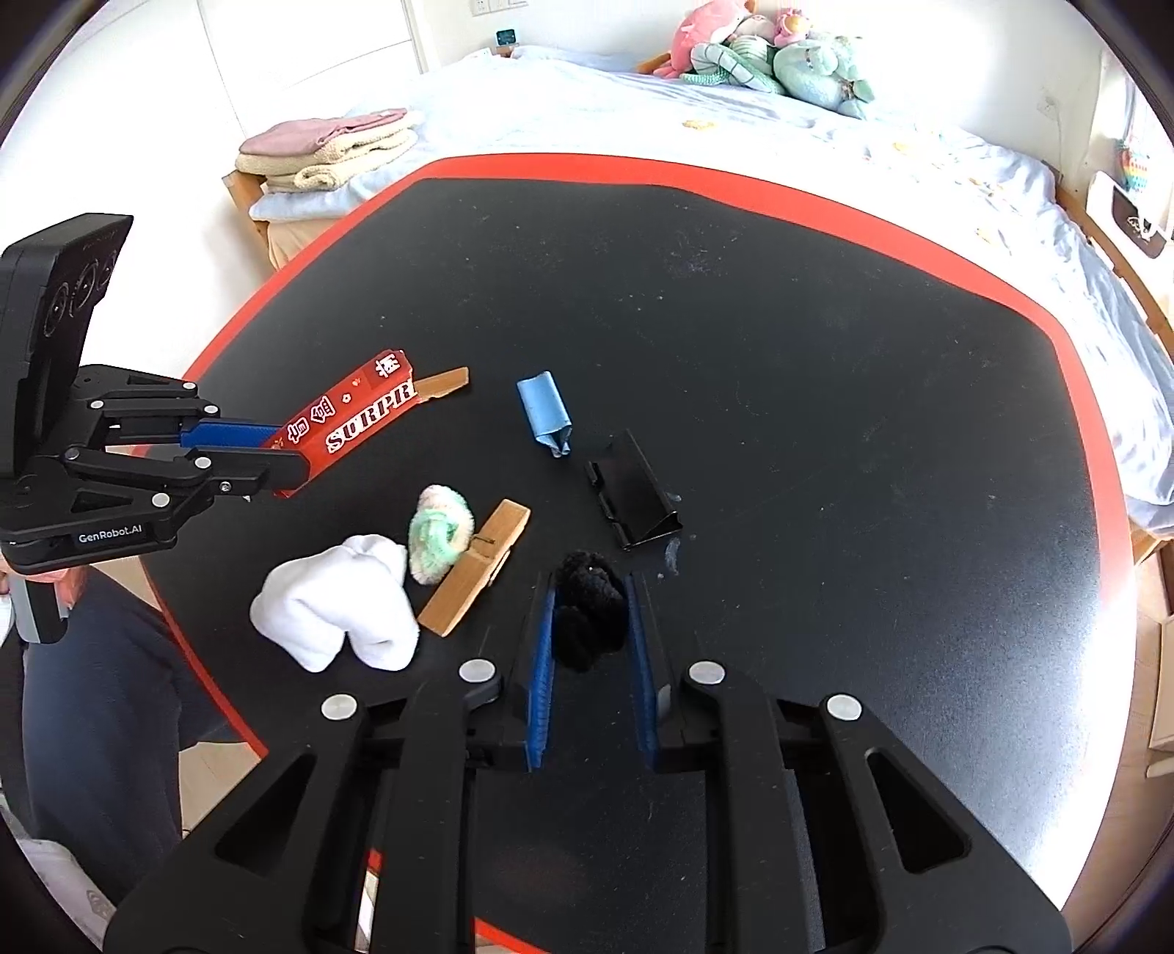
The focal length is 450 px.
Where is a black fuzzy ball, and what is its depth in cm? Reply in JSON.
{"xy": [587, 620], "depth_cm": 10.8}
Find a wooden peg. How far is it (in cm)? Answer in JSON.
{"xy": [477, 576], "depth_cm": 15.4}
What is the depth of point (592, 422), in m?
0.20
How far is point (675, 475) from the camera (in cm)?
18.0
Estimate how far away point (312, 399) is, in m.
0.23
